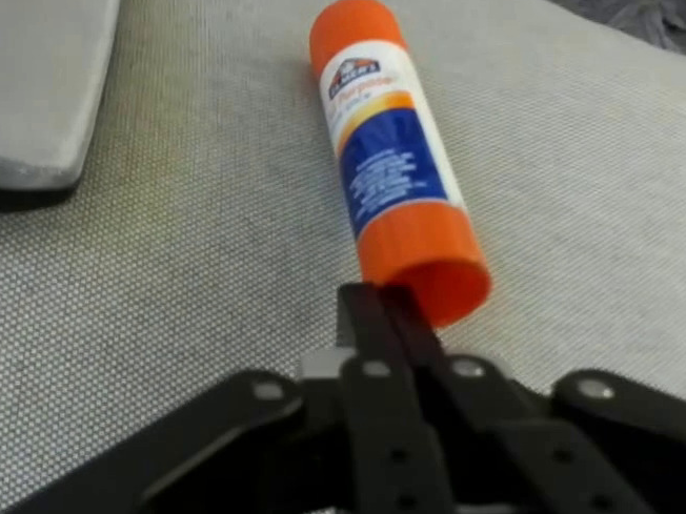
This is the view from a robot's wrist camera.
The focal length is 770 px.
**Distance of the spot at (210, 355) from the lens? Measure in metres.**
around 0.18 m

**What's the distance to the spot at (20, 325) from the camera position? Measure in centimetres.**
around 16 cm

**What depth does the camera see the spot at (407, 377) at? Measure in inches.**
around 5 in

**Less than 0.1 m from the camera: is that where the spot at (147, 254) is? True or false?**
false

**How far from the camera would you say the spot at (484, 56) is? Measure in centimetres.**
around 29 cm

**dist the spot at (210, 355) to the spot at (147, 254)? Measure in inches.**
around 1 in

